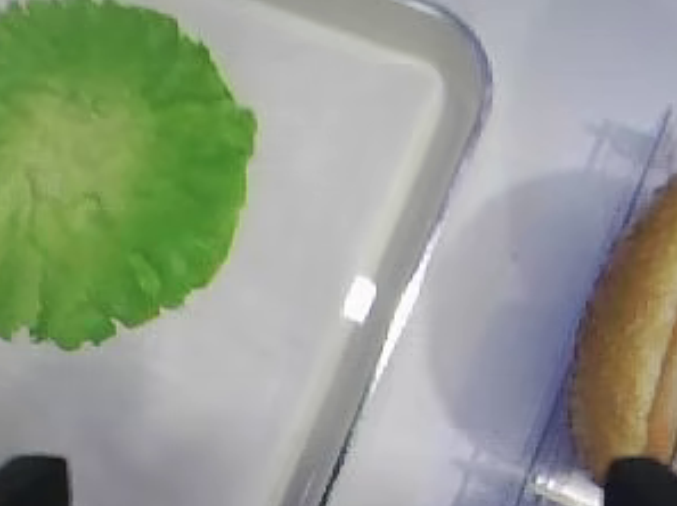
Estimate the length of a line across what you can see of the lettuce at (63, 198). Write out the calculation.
Actual size ~ 11.4 cm
Endpoints: (41, 341), (95, 1)
Apparent size = sqrt((95 - 41)**2 + (341 - 1)**2) = 344 px
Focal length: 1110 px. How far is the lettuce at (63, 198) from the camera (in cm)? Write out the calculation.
Distance = focal length * actual size / apparent size = 1110 * 11.4 / 344 = 36.8 cm
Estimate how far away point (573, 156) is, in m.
0.35
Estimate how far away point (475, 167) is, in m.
0.35
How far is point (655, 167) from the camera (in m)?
0.35
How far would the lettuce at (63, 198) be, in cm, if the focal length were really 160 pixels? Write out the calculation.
Distance = focal length * actual size / apparent size = 160 * 11.4 / 344 = 5.3 cm
